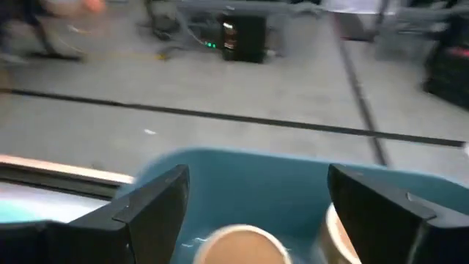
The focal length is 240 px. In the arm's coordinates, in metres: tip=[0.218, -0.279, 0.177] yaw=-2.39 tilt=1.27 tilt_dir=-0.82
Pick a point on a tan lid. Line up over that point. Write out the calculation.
Tan lid: pixel (239, 243)
Where the gripper would land: (256, 248)
Error right in the image ≈ -0.011 m
Error up in the image ≈ 0.005 m
Image right, in the arm's axes = (cos(yaw), sin(yaw)) = (cos(-2.39), sin(-2.39)) = (-0.731, -0.683)
Image up, in the arm's axes = (-sin(yaw), cos(yaw)) = (0.683, -0.731)
Move = error right × image right + error up × image up = -0.011 × (-0.731, -0.683) + 0.005 × (0.683, -0.731) = (0.011, 0.004) m
Goal = tip + move = (0.218, -0.279) + (0.011, 0.004) = (0.229, -0.275) m
Distance to move = √(0.011² + 0.004²) = 0.012 m
Lined up before moving (within 0.02 m)? 0.012 < 0.02, so yes
